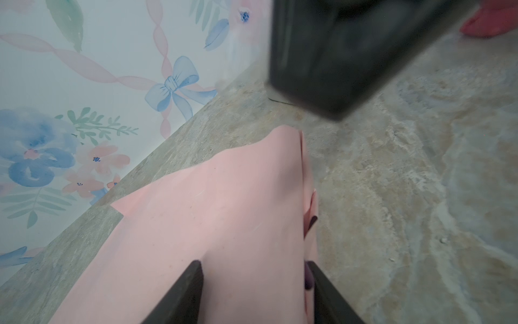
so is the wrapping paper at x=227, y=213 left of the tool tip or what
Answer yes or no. yes
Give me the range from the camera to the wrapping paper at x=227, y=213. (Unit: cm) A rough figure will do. 11
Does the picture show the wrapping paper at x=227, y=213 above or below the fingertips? above
